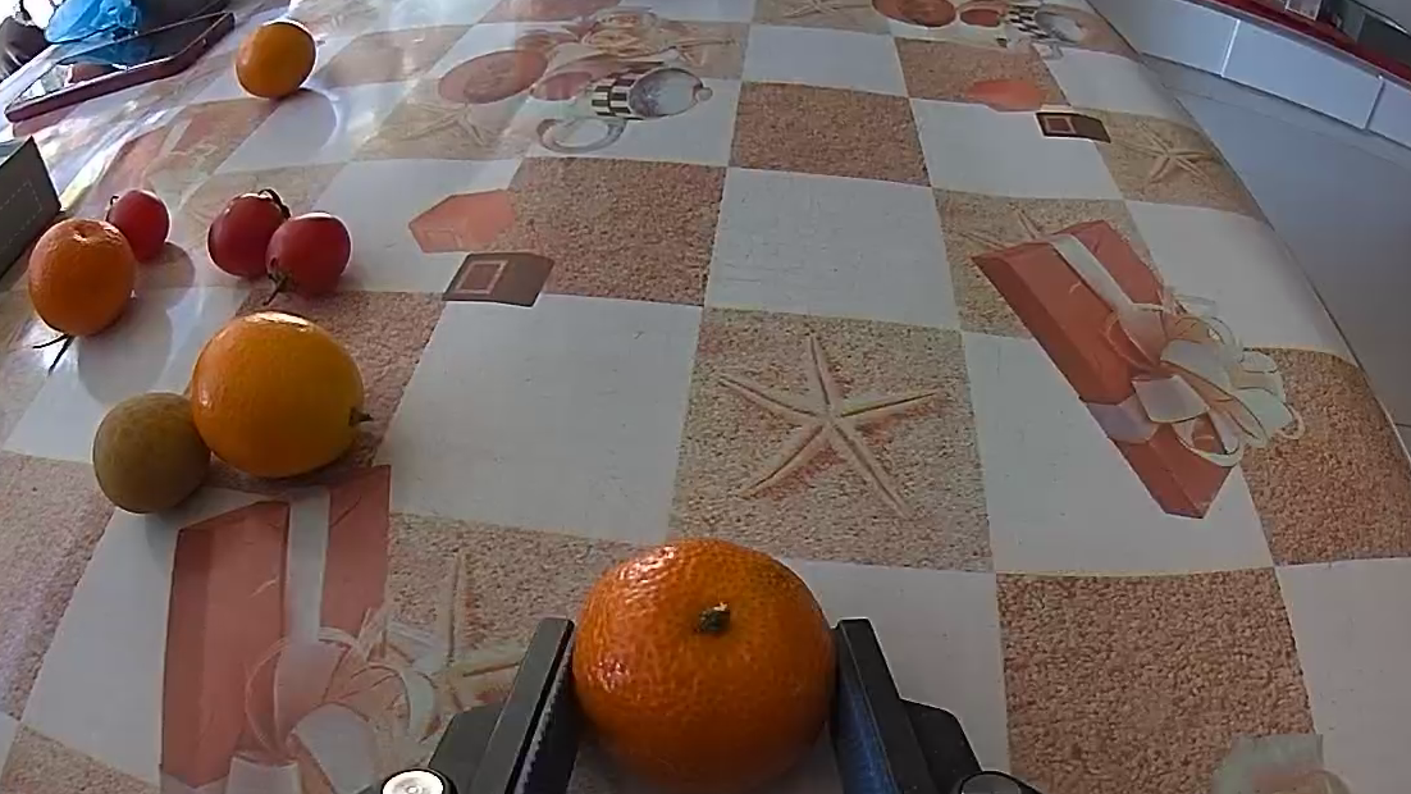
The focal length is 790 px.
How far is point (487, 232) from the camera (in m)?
0.204
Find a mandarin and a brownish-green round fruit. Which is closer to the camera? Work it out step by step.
Mandarin: pixel (703, 665), depth ≈ 9.6 cm
Brownish-green round fruit: pixel (153, 453), depth ≈ 13.1 cm
Compare the depths: 9.6 < 13.1
Closer to the camera: mandarin
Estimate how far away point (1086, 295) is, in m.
0.187
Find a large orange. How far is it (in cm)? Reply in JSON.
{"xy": [278, 396], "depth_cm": 13.3}
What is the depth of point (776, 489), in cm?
15.0
